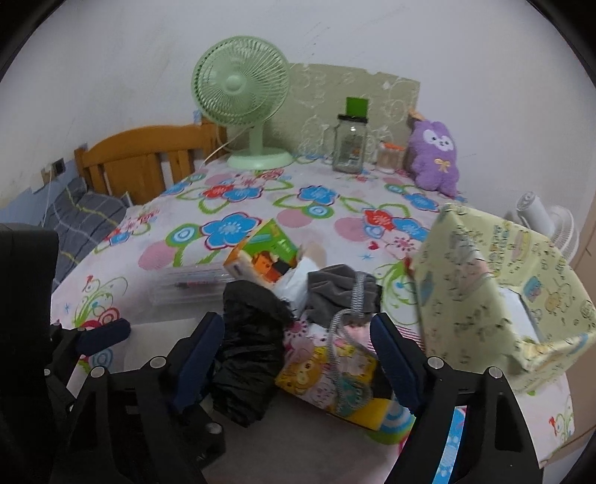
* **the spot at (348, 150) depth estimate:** 18.6 inches
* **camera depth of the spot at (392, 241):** 11.5 inches
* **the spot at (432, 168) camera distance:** 17.6 inches
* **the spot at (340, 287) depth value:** 6.7 inches
